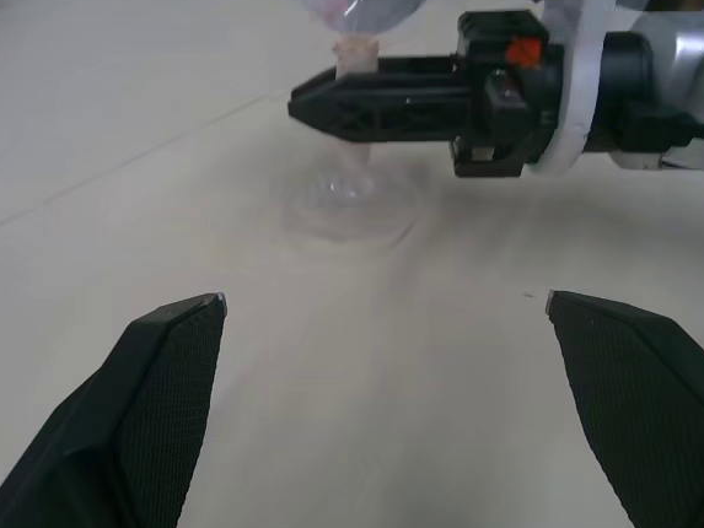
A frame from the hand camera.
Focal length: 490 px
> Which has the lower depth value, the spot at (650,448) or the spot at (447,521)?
spot at (650,448)
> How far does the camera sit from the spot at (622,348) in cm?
7.7
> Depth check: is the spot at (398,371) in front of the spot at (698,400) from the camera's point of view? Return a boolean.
False
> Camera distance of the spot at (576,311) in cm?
9.2
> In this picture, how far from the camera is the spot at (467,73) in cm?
17.7
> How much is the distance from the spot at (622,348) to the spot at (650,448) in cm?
1.5
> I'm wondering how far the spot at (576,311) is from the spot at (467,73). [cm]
11.6
